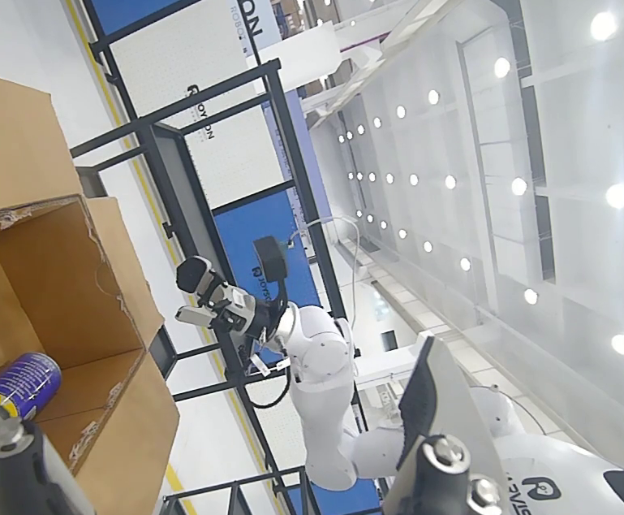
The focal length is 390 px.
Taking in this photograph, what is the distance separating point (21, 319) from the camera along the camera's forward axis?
0.48 m

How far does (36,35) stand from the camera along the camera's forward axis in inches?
82.01

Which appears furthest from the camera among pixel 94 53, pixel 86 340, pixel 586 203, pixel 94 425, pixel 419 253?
pixel 419 253

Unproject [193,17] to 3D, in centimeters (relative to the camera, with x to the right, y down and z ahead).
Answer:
(-82.9, -168.6, 286.8)

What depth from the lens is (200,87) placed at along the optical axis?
2.95 metres

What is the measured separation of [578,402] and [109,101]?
5.89 metres

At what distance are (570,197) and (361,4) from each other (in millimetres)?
3476

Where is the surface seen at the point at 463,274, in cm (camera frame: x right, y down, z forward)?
(226.1, 28.5, 635.5)

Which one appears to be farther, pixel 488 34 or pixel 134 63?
pixel 488 34

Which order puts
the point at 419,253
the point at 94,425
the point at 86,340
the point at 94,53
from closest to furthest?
the point at 94,425
the point at 86,340
the point at 94,53
the point at 419,253

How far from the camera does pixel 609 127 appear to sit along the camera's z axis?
4.25 metres

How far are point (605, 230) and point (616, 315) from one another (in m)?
0.94

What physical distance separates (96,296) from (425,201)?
6.46m

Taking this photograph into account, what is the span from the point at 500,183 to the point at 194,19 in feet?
13.31

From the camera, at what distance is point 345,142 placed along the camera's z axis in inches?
268.47

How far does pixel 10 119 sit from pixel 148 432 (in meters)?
0.38

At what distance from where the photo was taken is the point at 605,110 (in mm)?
4239

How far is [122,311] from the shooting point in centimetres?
50.4

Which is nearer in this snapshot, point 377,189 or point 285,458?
point 285,458

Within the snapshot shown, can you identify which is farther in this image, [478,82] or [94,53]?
[478,82]

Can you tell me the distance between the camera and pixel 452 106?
5619mm

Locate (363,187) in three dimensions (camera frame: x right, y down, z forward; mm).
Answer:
(820, -1137, 6967)

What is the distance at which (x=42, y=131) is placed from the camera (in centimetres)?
40.9
